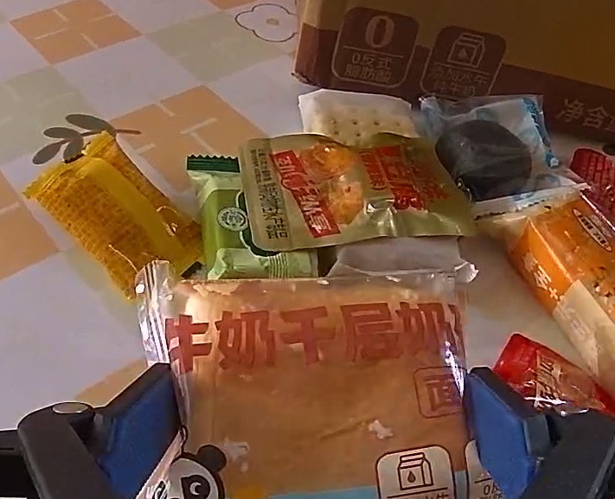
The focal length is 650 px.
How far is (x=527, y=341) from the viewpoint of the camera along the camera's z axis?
9.39 inches

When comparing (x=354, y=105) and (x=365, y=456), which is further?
(x=354, y=105)

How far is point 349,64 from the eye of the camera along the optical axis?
0.305 meters

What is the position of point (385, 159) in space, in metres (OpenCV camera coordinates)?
(0.031, -0.035, 0.254)

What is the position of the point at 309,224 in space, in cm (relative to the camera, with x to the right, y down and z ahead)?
(0.1, -0.9, 23.4)

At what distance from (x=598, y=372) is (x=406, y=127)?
135 mm

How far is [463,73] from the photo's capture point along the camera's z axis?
0.306 metres

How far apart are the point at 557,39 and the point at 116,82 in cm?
21.7

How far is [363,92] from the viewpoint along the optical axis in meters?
0.316

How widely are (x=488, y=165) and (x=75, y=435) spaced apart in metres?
0.225

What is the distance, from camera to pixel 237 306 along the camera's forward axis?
0.503ft

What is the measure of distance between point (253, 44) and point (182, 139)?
8.8 cm

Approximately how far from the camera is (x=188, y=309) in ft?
0.508

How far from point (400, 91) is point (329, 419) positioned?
21.5cm

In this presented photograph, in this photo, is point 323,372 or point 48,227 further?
point 48,227

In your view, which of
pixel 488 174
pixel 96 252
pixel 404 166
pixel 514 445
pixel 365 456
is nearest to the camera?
pixel 514 445

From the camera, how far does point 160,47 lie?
32.4 centimetres

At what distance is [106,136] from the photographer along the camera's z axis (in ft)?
0.827

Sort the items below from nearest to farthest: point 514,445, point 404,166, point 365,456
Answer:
point 514,445
point 365,456
point 404,166

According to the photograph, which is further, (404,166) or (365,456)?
(404,166)

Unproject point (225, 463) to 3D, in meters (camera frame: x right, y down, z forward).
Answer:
(-0.018, 0.047, 0.136)

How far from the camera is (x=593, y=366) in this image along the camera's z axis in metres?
0.220
